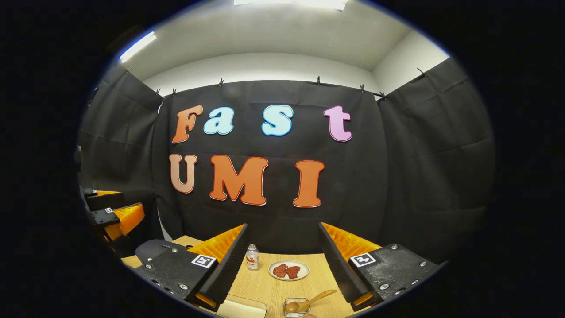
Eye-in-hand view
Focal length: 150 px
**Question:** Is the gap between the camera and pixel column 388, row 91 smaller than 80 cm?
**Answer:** no

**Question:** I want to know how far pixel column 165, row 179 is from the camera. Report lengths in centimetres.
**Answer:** Looks like 69.5 cm.

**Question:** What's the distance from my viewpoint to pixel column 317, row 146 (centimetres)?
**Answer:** I'd estimate 80.6 cm.

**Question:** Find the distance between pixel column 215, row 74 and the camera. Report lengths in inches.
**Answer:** Looks like 64.9 in.

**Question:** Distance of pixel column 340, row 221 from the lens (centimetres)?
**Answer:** Roughly 71.5 cm.

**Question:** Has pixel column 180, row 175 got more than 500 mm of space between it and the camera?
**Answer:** yes

